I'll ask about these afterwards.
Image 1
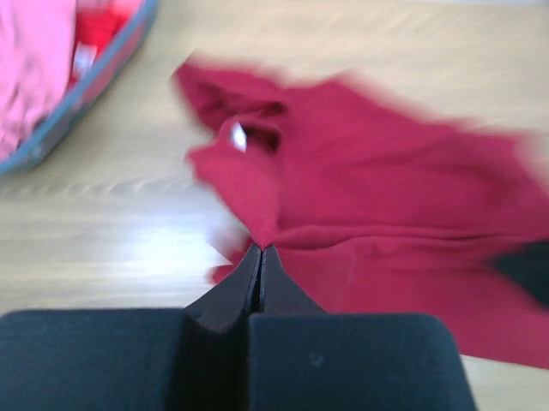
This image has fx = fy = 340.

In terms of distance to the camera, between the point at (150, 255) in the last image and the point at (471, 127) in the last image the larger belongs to the point at (471, 127) in the last image.
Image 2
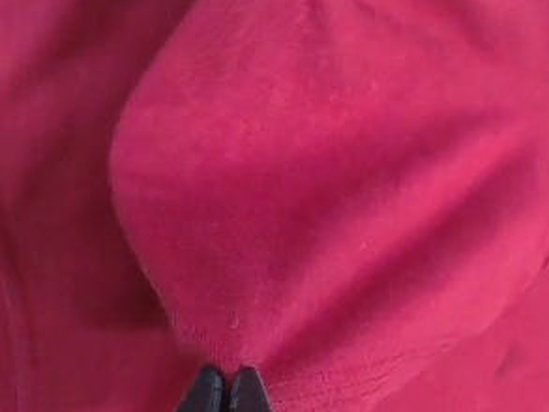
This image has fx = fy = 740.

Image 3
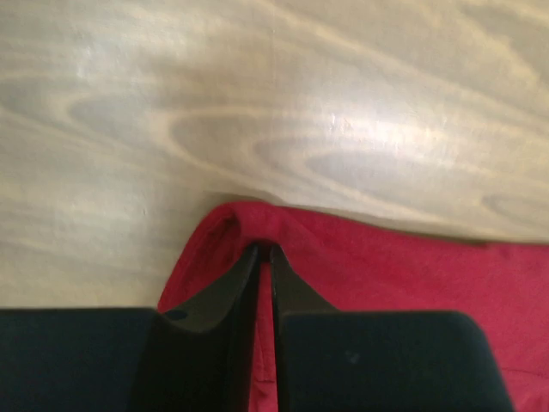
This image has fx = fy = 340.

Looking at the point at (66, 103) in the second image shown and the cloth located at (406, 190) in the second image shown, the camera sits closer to the point at (66, 103) in the second image shown.
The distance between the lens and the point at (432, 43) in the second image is 26.4 cm.
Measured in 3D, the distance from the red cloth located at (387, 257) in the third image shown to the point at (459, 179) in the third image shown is 5.2 cm.
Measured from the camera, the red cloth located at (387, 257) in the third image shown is 16.3 cm away.
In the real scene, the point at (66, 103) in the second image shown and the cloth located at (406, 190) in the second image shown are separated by 11.1 cm, point to point.
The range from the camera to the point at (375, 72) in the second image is 25.1 cm.
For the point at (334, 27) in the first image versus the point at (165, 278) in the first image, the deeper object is the point at (334, 27) in the first image.
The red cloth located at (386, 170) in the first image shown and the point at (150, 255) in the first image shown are 31.9 cm apart.
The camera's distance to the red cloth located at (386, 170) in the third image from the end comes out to 44.5 cm.
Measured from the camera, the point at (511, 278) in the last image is 18.2 cm away.
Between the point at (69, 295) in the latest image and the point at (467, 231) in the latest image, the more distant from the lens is the point at (467, 231) in the latest image.
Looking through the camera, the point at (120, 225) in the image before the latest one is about 20.8 cm away.
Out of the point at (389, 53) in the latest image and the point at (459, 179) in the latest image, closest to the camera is the point at (389, 53) in the latest image.
